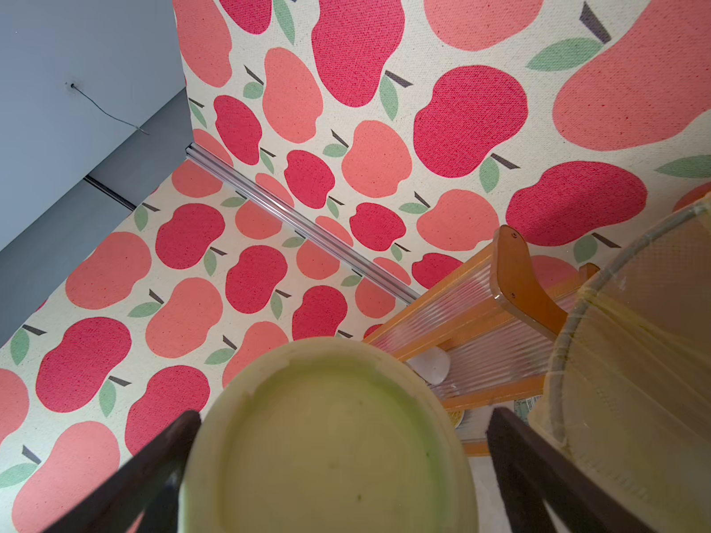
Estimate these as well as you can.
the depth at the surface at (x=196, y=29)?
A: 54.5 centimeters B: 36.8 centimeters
A: 54.5 centimeters

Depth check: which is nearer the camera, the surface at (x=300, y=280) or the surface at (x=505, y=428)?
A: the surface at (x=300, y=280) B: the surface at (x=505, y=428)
B: the surface at (x=505, y=428)

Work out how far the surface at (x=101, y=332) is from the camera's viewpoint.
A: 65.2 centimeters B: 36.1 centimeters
A: 65.2 centimeters

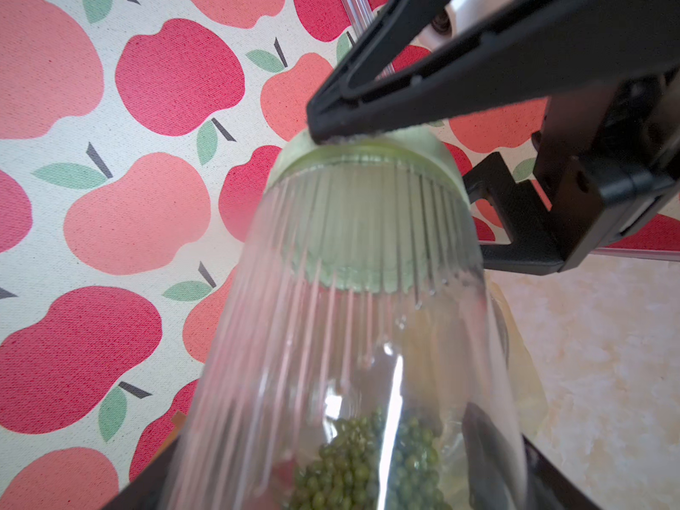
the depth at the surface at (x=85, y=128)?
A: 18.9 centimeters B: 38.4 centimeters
B: 38.4 centimeters

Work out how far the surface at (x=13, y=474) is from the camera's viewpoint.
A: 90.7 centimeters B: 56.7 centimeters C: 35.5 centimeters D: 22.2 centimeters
C: 35.5 centimeters

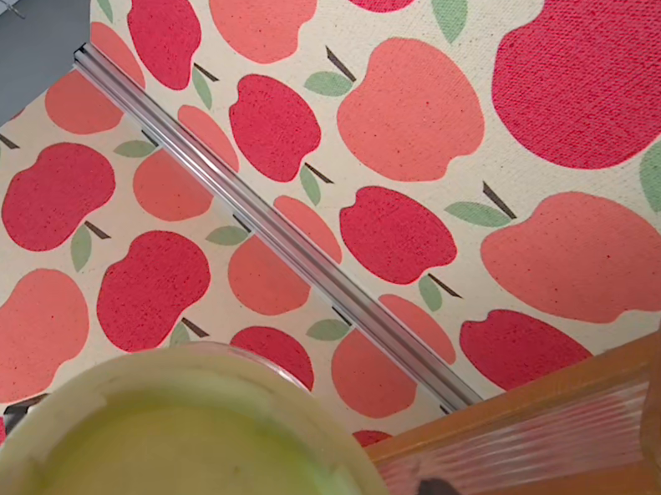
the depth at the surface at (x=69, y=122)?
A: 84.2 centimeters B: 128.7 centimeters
A: 84.2 centimeters

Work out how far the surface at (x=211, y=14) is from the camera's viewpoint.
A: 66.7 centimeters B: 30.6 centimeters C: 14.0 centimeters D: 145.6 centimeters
A: 66.7 centimeters

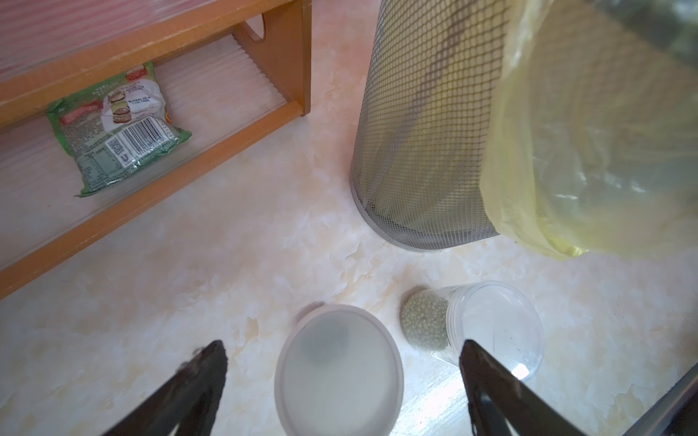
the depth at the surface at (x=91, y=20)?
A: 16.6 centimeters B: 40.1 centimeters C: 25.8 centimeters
A: 16.6 centimeters

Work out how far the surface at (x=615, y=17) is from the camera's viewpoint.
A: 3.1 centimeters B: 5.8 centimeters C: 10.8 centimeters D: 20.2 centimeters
B: 5.8 centimeters

